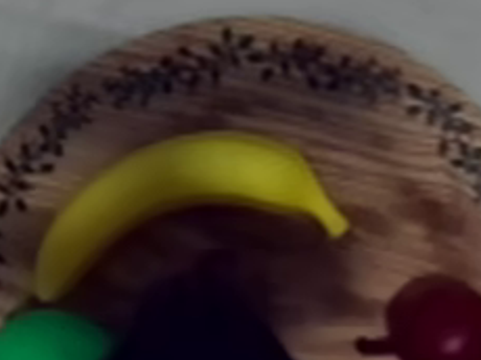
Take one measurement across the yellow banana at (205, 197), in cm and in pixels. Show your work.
True size: about 12.5 cm
Edge pixels: (46, 233), (314, 174)
Size in the image = sqrt((314 - 46)^2 + (233 - 174)^2) = 274 px
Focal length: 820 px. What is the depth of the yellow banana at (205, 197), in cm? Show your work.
Distance from the camera = focal length * true size / size in the image = 820 * 12.5 / 274 = 37.4 cm
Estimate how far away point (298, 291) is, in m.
0.378
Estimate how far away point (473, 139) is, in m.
0.377
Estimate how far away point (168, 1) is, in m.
0.412
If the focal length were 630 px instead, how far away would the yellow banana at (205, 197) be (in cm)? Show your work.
Distance from the camera = focal length * true size / size in the image = 630 * 12.5 / 274 = 28.7 cm
